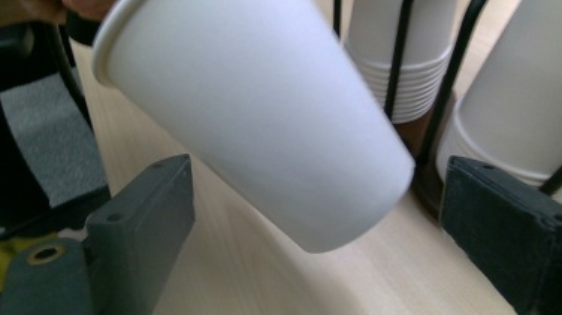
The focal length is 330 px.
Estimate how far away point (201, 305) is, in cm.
18.7
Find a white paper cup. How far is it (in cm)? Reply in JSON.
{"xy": [218, 51], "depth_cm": 9.2}
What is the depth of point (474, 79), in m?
0.18
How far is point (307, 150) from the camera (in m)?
0.11
